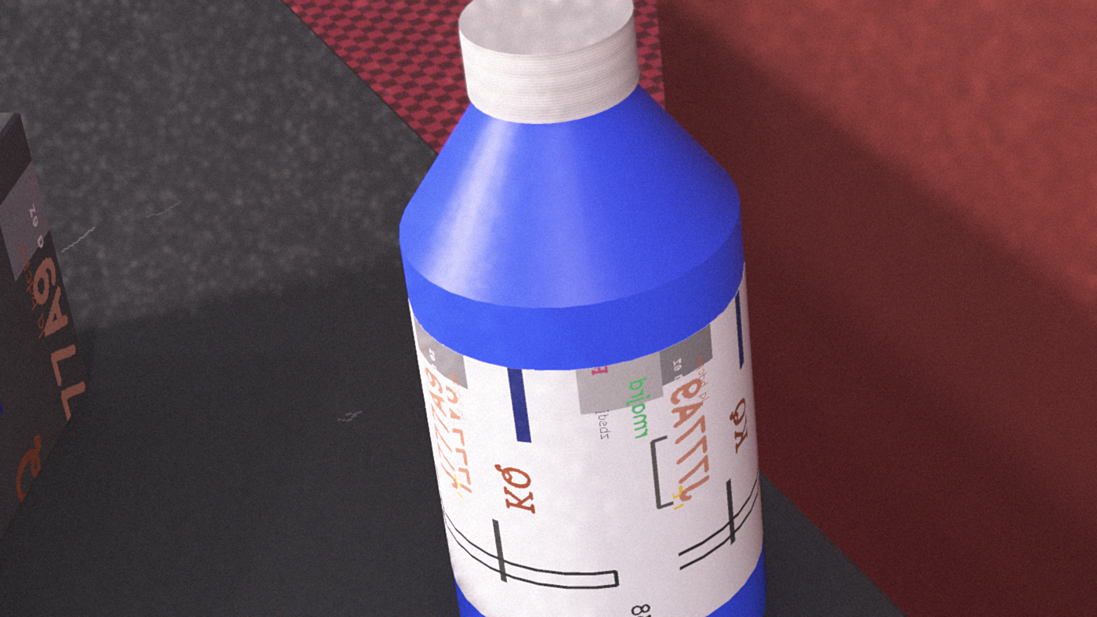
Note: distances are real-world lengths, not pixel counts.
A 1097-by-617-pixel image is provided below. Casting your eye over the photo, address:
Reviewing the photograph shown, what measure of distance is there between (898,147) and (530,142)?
388mm

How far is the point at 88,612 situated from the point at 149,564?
0.018m

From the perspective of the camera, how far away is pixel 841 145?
80.2 centimetres

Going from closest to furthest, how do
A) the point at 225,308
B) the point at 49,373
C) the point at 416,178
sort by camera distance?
1. the point at 49,373
2. the point at 225,308
3. the point at 416,178

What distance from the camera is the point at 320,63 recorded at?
68.4 cm

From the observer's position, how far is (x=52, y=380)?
1.747ft

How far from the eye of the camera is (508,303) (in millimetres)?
397

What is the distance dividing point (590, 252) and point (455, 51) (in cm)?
239.6

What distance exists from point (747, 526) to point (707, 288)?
0.059 m

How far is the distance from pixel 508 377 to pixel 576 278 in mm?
23

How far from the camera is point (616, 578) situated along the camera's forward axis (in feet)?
1.402

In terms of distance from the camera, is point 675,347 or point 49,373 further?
point 49,373

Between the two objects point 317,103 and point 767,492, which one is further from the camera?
point 317,103

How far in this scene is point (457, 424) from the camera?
0.422 metres

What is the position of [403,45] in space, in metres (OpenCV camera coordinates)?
(-0.173, -0.315, 2.798)

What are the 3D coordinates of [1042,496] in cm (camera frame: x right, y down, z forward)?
(15.9, 6.1, 75.5)

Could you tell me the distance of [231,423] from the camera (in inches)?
21.08

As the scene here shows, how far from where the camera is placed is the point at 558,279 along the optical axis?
0.395 meters

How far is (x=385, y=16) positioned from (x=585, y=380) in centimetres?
250.4

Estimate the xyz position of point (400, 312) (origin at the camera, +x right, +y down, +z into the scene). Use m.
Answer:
(-0.036, 0.001, 0.567)

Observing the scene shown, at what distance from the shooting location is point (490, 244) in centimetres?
39.9

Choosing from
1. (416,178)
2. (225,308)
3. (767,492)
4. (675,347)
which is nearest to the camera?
(675,347)
